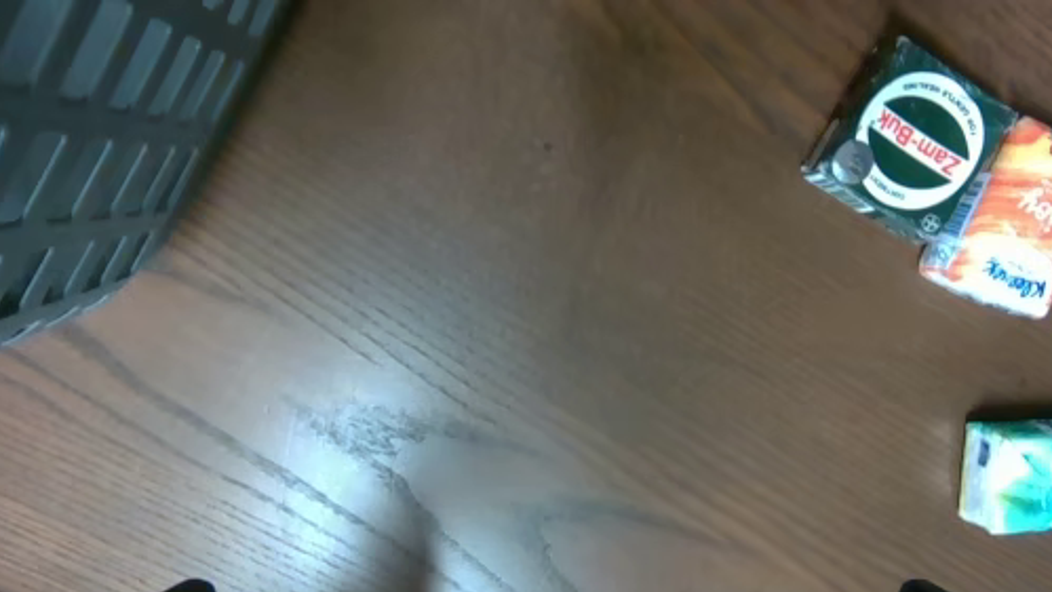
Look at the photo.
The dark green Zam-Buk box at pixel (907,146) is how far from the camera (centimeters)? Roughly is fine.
29 centimeters
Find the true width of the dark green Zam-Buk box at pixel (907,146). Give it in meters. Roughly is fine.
0.07 meters
